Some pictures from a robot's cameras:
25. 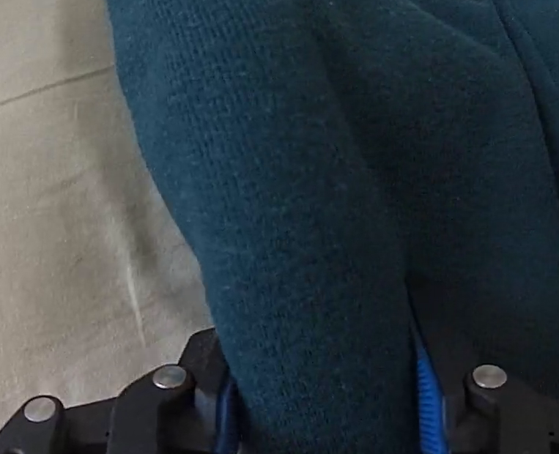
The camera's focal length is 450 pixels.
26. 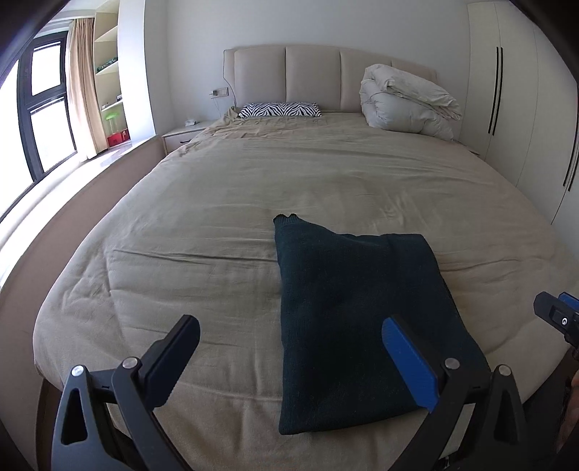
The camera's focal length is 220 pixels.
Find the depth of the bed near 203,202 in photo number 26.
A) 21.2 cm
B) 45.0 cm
B
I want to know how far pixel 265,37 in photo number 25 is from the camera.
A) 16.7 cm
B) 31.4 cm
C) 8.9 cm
C
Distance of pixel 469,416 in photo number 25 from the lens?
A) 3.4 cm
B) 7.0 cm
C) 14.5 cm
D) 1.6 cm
B
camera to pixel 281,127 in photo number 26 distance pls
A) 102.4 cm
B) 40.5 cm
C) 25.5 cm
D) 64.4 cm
A
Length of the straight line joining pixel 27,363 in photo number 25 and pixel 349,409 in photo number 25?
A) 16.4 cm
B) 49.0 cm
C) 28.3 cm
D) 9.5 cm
D
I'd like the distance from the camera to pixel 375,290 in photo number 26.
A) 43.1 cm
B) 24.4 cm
B
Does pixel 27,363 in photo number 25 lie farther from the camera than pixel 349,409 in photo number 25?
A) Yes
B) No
A
